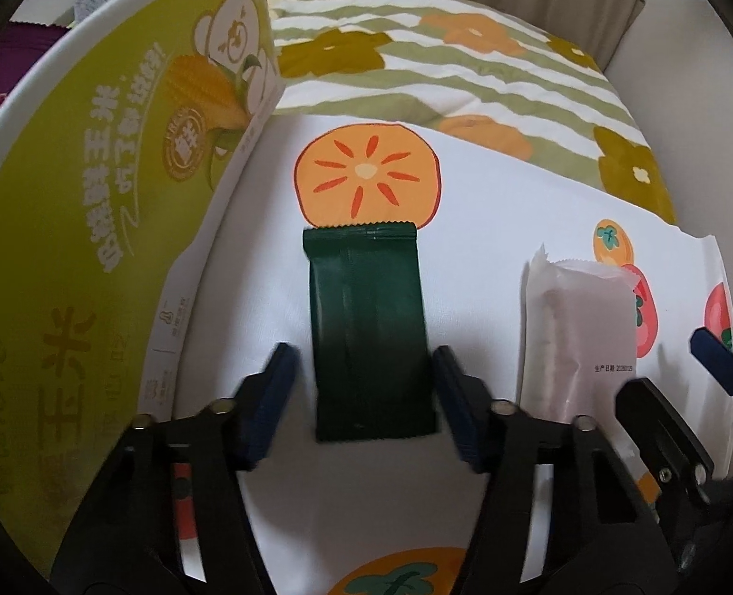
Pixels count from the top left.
What distance is the dark green snack packet from the camera at? Write "NOT_FOUND" for anything that's not in the picture.
approx. 110 mm
Give the 3D distance separating pixel (453, 95) and pixel (150, 411).
approx. 527 mm
Work out how far pixel (273, 501) is from pixel (139, 187).
approx. 121 mm
